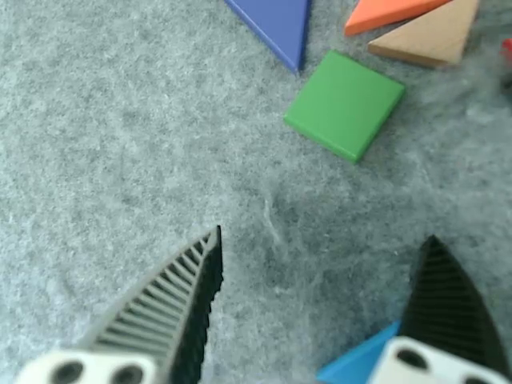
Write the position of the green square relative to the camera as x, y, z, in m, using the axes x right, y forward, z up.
[0.033, 0.143, 0.032]
